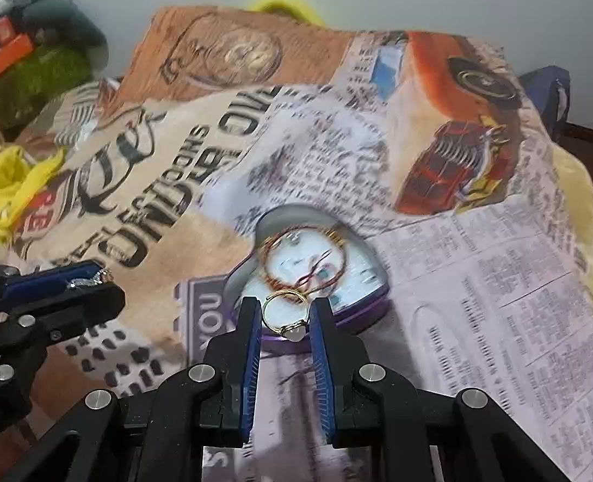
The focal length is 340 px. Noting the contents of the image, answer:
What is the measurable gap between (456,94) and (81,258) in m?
0.540

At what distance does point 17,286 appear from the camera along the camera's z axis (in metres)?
0.105

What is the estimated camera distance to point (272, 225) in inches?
9.15

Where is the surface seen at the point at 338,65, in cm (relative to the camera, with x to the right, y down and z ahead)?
(8.0, -31.8, 54.8)

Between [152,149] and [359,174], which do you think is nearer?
[359,174]

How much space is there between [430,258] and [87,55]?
1.831 meters

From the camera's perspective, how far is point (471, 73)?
1.574 feet

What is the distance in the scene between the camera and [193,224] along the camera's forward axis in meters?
0.255

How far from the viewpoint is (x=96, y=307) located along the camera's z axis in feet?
0.398

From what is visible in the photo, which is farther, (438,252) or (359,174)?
(359,174)

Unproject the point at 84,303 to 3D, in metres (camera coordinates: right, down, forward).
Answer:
(-0.085, 0.026, 0.115)

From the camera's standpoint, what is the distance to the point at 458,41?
0.527 meters

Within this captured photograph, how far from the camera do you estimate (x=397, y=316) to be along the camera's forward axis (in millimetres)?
206

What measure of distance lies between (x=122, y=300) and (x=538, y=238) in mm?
303

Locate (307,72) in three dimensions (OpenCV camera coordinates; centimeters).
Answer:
(1.9, -25.7, 46.9)

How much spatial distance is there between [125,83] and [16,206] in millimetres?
299

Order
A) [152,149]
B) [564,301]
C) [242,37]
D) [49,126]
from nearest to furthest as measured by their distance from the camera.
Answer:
1. [564,301]
2. [152,149]
3. [242,37]
4. [49,126]

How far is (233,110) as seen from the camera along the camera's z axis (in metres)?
0.322

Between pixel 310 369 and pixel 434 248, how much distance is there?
0.125m

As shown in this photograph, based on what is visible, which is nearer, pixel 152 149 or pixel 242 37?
pixel 152 149

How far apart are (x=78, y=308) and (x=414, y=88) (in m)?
0.524

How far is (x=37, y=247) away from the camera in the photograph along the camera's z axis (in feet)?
0.834

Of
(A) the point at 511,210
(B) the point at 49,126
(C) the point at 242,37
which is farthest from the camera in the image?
(B) the point at 49,126
